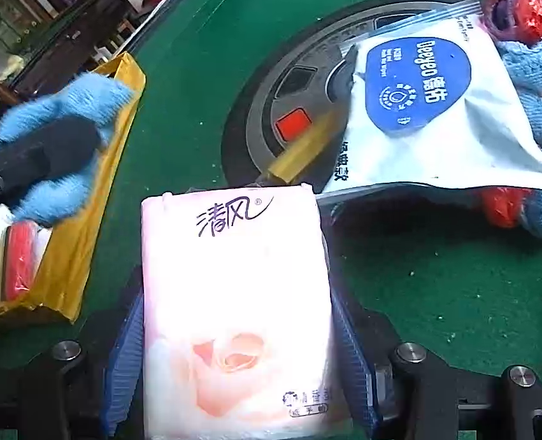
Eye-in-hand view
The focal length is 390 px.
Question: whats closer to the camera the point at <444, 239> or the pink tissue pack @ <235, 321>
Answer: the pink tissue pack @ <235, 321>

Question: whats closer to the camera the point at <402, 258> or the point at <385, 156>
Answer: the point at <385, 156>

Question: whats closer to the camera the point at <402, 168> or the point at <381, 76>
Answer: the point at <402, 168>

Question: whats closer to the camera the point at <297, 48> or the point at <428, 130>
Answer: the point at <428, 130>

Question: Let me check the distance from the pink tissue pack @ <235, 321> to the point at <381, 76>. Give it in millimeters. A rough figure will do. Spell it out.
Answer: one hundred fifteen millimetres

